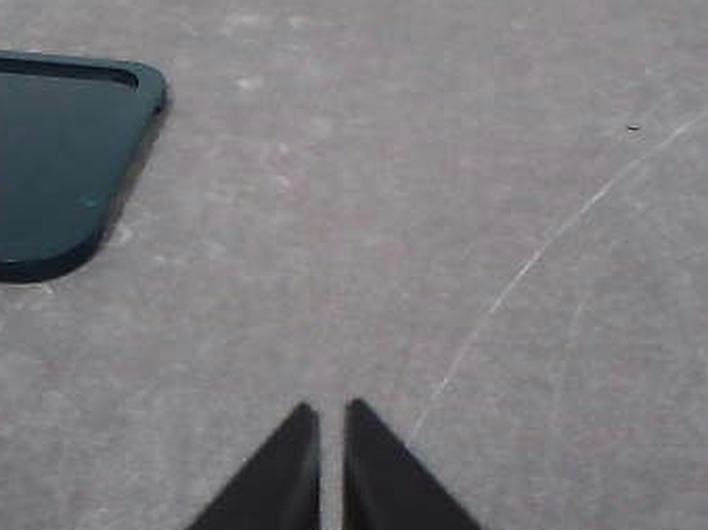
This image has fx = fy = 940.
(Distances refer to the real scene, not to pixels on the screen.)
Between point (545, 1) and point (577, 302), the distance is 300 millimetres.
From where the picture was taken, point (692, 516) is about 267 millimetres away.
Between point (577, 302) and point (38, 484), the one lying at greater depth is point (577, 302).
